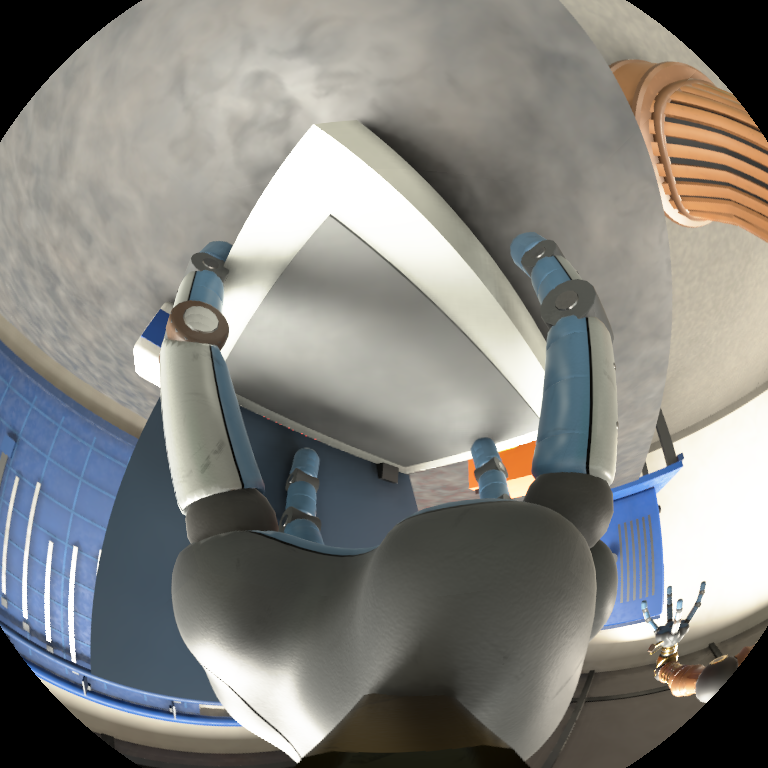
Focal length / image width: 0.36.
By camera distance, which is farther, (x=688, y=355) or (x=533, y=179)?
(x=688, y=355)

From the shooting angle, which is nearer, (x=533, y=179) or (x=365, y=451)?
(x=533, y=179)

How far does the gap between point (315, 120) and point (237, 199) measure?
7.6cm

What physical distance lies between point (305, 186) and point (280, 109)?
96mm

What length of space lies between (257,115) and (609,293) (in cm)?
28.6

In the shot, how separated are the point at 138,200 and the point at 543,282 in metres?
0.282

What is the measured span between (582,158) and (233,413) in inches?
8.48

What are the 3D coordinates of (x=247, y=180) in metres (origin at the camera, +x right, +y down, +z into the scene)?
(-0.089, -0.132, 0.127)

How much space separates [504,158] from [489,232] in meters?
0.053

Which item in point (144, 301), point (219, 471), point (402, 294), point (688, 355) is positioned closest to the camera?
point (219, 471)

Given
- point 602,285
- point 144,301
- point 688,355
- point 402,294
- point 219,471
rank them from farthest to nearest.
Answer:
point 688,355 > point 144,301 > point 602,285 > point 402,294 > point 219,471

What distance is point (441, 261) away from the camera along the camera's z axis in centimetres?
9.5

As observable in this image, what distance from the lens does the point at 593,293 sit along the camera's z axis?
6.3cm

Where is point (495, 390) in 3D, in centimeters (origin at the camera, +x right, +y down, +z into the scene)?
(6.8, 0.4, 15.7)

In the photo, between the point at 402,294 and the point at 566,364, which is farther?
the point at 402,294

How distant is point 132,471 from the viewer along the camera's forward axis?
0.109 m

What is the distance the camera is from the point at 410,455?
25.8cm

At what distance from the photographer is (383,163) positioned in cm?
8.1

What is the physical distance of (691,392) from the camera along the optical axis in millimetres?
1490

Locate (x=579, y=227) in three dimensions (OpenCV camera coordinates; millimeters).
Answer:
(134, -107, 132)

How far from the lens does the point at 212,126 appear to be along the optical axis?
0.296ft

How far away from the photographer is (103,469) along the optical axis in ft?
3.179

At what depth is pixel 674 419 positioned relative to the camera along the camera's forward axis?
1931mm
